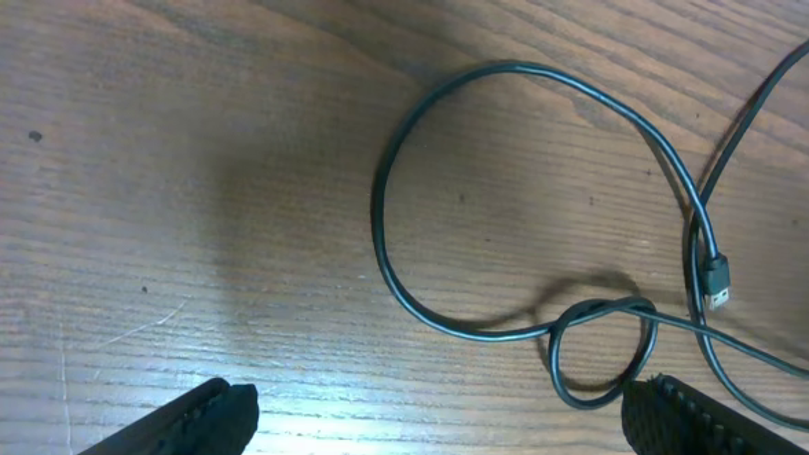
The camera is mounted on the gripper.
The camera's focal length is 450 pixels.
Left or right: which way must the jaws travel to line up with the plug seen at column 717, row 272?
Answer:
Right
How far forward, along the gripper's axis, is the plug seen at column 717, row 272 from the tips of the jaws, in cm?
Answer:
About 12.9 centimeters
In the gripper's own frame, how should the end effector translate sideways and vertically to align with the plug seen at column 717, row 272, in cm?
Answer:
Right 14.3 centimeters; down 3.9 centimeters
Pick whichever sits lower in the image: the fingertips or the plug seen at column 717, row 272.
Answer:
The fingertips
